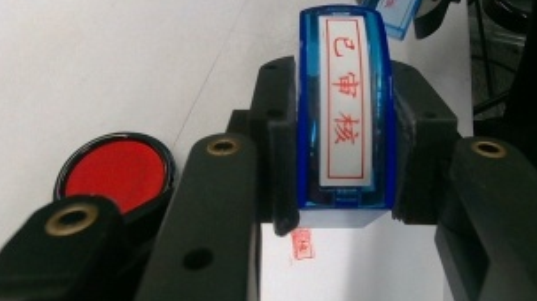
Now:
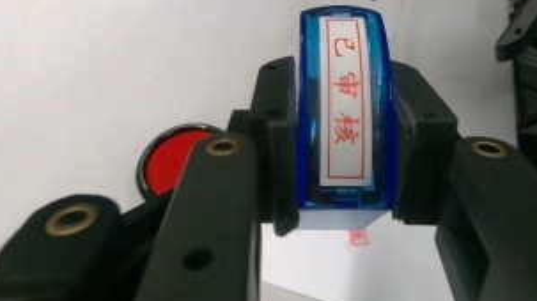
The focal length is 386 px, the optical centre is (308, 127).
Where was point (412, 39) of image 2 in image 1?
hidden
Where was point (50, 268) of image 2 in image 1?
on the gripper
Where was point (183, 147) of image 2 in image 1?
[108, 160]
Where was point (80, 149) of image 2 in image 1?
out of view
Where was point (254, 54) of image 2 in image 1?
[193, 49]
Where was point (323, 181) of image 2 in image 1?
moved
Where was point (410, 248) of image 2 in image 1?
[358, 257]
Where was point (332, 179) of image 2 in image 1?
moved
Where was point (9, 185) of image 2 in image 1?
out of view
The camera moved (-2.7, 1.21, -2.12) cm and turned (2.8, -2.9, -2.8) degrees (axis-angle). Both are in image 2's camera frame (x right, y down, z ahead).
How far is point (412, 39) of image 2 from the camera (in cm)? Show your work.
In image 1: hidden, so can't triangulate
Depth by eye ≈ 35.7 cm
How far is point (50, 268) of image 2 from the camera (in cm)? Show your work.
In image 1: it moves with the camera, so can't triangulate
Depth by eye ≈ 5.1 cm
